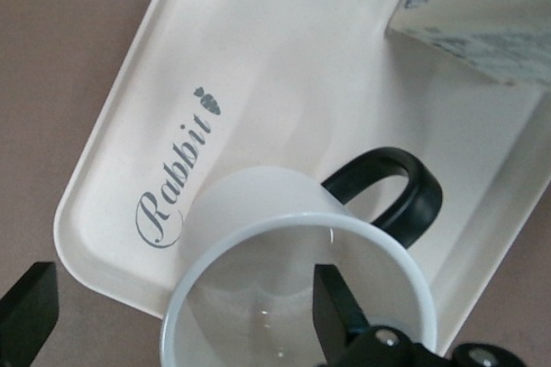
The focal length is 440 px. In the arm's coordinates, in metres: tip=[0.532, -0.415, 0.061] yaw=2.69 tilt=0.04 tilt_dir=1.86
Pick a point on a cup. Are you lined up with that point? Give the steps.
Cup: pixel (237, 329)
Spot straight below the gripper: (185, 288)
Error right in the image ~ 0.024 m
Error up in the image ~ -0.054 m
Image right, in the arm's axes = (cos(yaw), sin(yaw)) = (cos(2.69), sin(2.69)) = (-0.900, 0.436)
Image up, in the arm's axes = (-sin(yaw), cos(yaw)) = (-0.436, -0.900)
Move = error right * image right + error up * image up = 0.024 * (-0.900, 0.436) + (-0.054) * (-0.436, -0.900) = (0.002, 0.059) m
New position = tip + move = (0.532, -0.415) + (0.002, 0.059) = (0.534, -0.356) m
Distance to move = sqrt(0.002**2 + 0.059**2) = 0.059 m
Lined up (within 0.02 m)? 0.059 >= 0.02, so no
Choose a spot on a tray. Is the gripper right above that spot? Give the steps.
Tray: pixel (262, 60)
Spot straight below the gripper: (185, 288)
Error right in the image ~ 0.038 m
Error up in the image ~ 0.086 m
Image right, in the arm's axes = (cos(yaw), sin(yaw)) = (cos(2.69), sin(2.69)) = (-0.900, 0.436)
Image up, in the arm's axes = (-sin(yaw), cos(yaw)) = (-0.436, -0.900)
Move = error right * image right + error up * image up = 0.038 * (-0.900, 0.436) + 0.086 * (-0.436, -0.900) = (-0.072, -0.061) m
New position = tip + move = (0.532, -0.415) + (-0.072, -0.061) = (0.460, -0.476) m
Distance to move = sqrt((-0.072)**2 + (-0.061)**2) = 0.094 m
Lined up (within 0.02 m)? 0.094 >= 0.02, so no
